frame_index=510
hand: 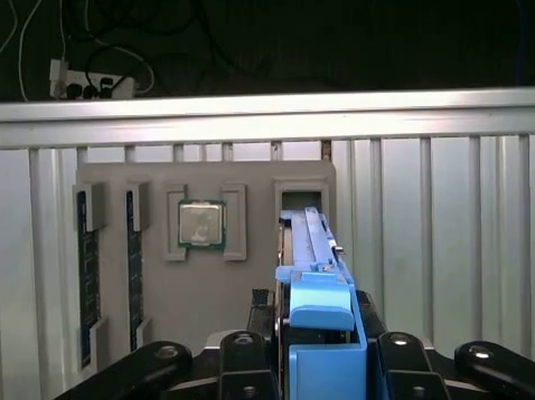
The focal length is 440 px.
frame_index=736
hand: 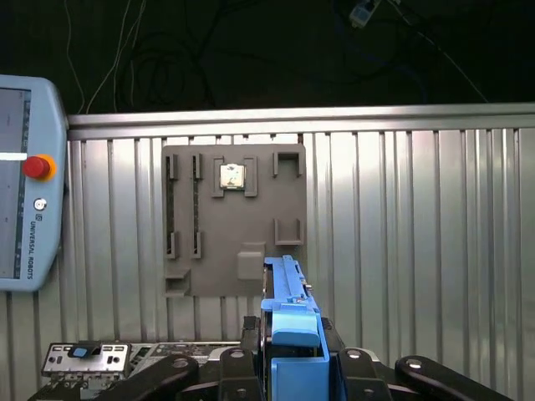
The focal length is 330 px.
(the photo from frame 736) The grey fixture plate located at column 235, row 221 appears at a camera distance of 474 mm.
